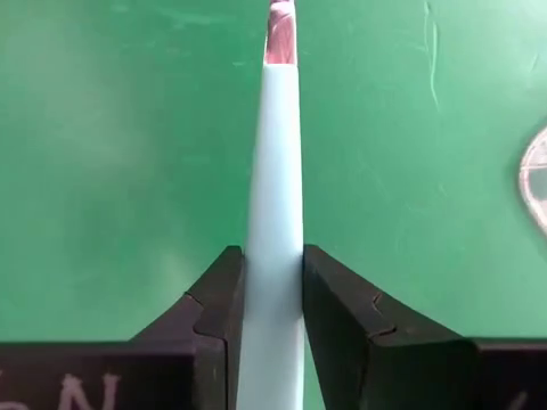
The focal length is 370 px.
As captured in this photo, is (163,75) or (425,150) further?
(425,150)

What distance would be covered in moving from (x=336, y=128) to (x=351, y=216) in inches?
1.68

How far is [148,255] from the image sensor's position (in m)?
0.166

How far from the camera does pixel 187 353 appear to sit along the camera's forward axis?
3.4 cm

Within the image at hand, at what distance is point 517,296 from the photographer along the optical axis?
19.8 cm

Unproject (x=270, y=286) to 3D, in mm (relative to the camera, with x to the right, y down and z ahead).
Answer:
(-1, 20, 94)

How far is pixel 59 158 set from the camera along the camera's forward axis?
0.156 meters

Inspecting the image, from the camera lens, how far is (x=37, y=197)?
156 mm

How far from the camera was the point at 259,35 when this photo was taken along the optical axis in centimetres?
16.8

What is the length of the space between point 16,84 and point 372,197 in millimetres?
169

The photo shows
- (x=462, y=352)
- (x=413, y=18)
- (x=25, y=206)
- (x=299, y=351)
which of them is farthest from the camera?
(x=413, y=18)

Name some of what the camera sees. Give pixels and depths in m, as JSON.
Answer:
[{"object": "light blue spoon", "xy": [277, 171], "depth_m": 0.098}]

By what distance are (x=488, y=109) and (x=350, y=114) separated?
0.070m

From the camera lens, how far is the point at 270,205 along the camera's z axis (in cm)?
9.7

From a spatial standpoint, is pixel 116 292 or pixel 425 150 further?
pixel 425 150

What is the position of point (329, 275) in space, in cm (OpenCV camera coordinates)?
(1.3, 1.6, 8.6)

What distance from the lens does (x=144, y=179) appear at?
0.163 m

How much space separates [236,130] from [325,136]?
42 millimetres
